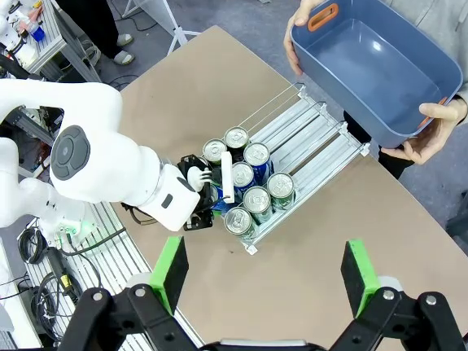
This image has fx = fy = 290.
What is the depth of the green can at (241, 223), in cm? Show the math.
Real size ≈ 4.7 cm
Edges: (234, 234), (248, 213)
Apparent size = √((248 − 234)² + (234 − 213)²) = 25 px
Distance = focal length × real size ÷ apparent size = 290 × 4.7 ÷ 25 = 54.5 cm
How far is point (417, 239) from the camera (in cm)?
61.0
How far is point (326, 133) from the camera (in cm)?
72.7
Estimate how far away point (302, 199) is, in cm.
67.4
